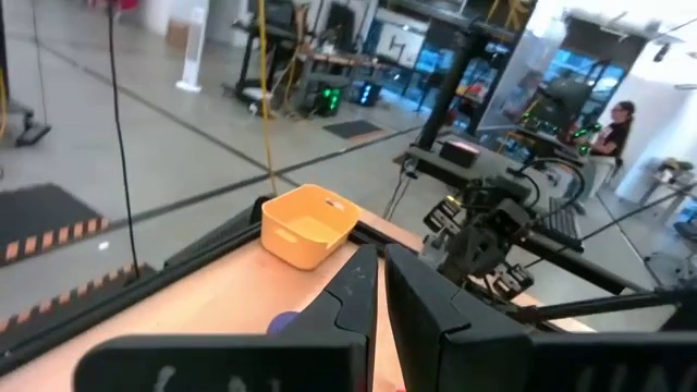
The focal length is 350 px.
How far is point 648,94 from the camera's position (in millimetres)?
4335

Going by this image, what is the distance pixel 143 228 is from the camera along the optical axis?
1.815 meters

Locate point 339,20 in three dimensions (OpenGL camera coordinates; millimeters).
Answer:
(-165, 2410, -4719)

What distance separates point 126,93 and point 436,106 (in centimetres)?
335.7

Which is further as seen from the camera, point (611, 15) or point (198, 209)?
point (611, 15)

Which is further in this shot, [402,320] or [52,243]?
[52,243]

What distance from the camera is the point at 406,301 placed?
0.085 m

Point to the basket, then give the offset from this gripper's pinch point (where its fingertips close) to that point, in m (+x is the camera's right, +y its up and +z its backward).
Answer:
(308, 222), offset (-0.104, -0.032, -0.670)

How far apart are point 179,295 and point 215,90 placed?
435.1 cm

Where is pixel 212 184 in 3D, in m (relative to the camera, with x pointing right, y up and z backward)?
(-0.945, 0.102, -2.402)

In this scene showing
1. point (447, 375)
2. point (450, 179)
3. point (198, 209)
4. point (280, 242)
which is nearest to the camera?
point (447, 375)

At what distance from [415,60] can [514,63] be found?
4263 millimetres

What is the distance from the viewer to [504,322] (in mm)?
60

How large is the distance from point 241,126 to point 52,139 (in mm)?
1575

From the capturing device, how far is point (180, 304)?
1.621ft

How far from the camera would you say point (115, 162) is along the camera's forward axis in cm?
224.5

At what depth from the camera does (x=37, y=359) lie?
368mm

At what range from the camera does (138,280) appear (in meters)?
0.481
